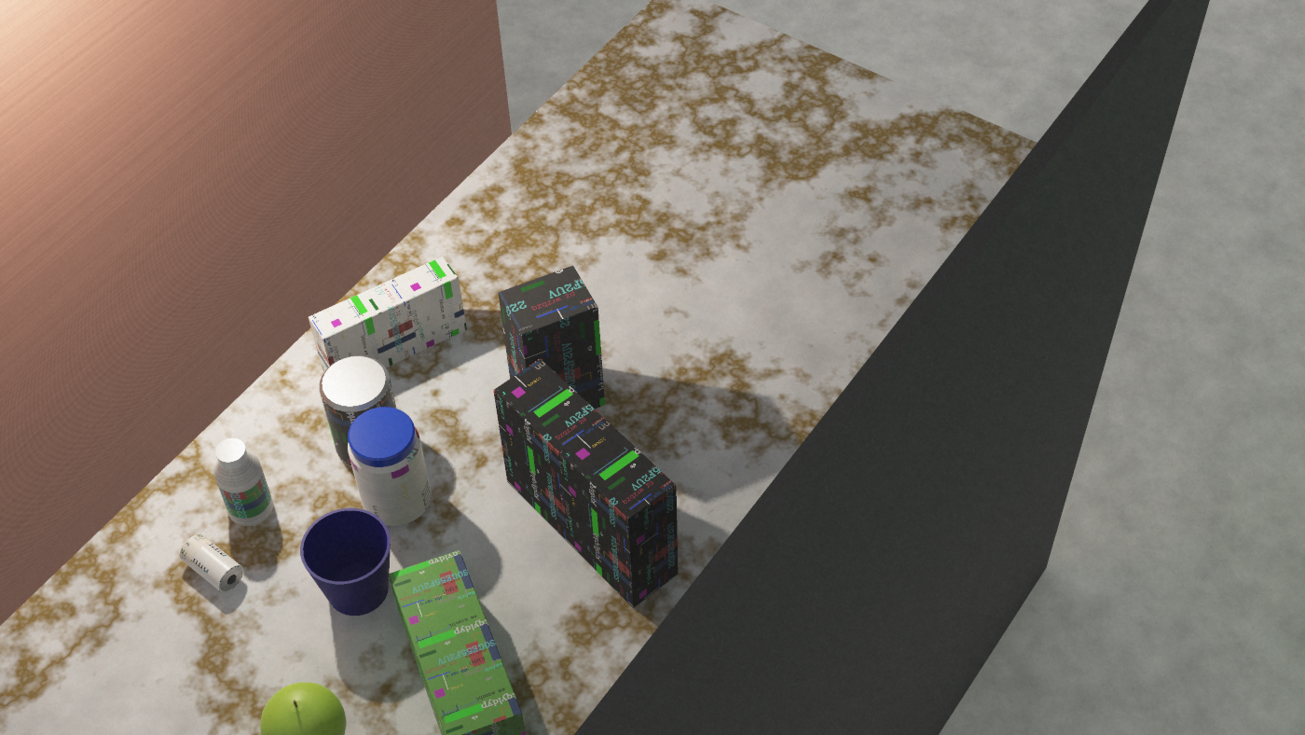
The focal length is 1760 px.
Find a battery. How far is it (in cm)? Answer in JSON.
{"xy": [212, 562], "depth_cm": 179.6}
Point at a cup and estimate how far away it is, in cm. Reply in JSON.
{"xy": [349, 558], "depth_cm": 181.6}
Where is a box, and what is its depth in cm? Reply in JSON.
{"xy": [556, 330], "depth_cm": 181.7}
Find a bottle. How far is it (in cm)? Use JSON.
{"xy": [241, 483], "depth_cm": 180.5}
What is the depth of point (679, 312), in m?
2.032
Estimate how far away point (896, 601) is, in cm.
193.6
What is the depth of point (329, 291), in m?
2.641
